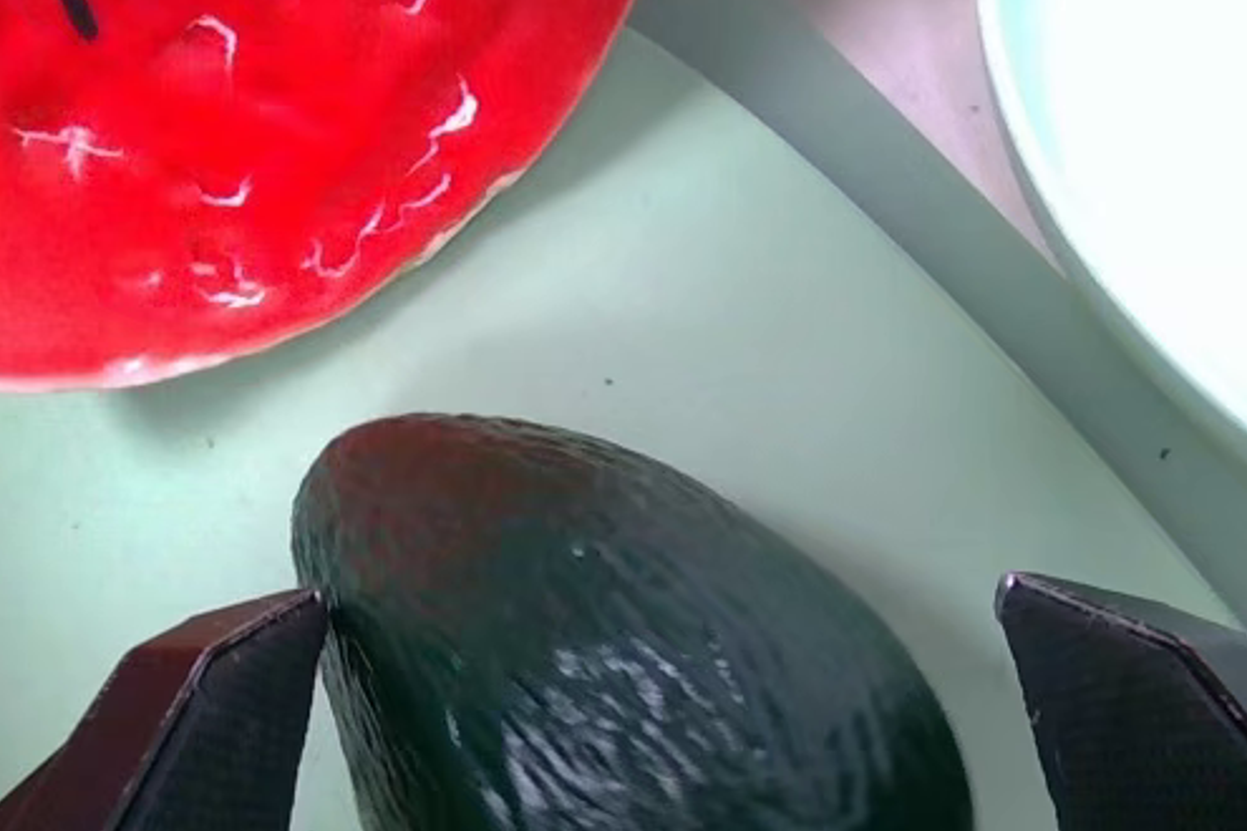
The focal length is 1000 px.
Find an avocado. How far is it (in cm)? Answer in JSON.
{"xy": [658, 769], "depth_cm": 7.4}
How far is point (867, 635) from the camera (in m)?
0.09
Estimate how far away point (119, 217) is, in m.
0.12
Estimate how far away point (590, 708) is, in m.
0.08
